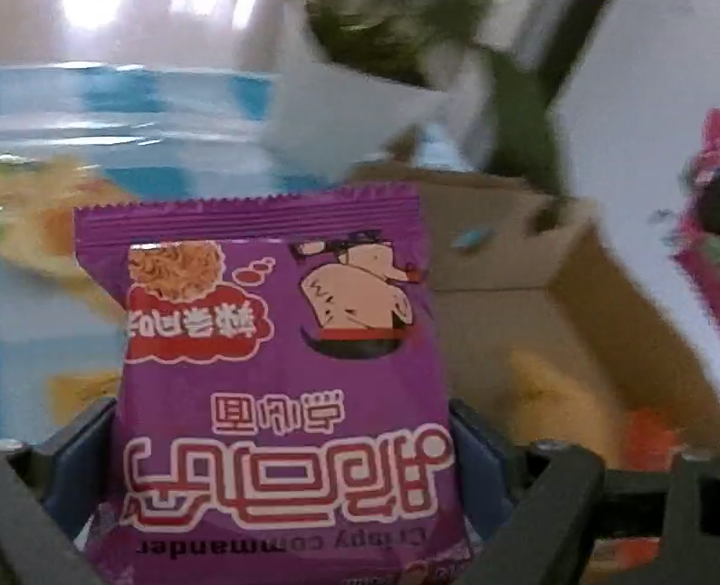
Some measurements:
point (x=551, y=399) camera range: 28.1 centimetres
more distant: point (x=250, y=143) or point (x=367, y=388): point (x=250, y=143)
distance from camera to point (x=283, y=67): 39.4 centimetres
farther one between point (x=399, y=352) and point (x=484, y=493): point (x=399, y=352)
